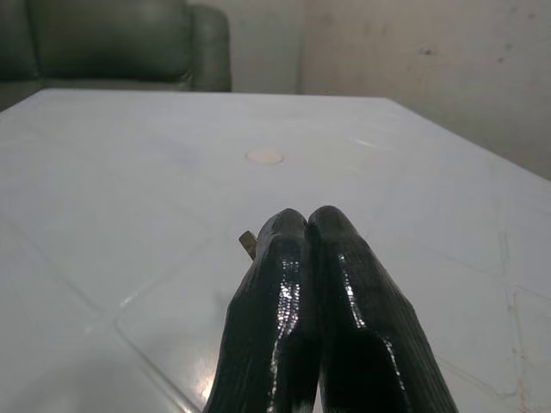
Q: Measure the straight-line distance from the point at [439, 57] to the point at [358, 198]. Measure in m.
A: ~0.683 m
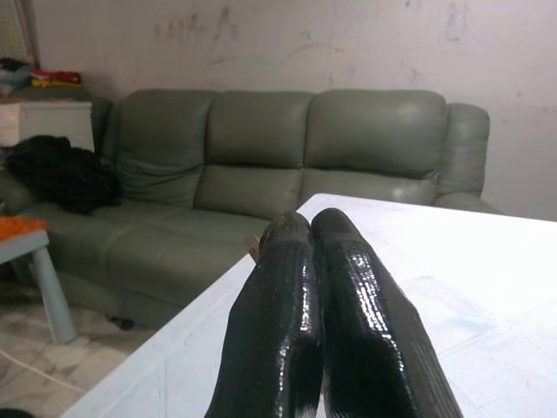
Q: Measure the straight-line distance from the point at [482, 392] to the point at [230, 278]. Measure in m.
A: ~0.273 m
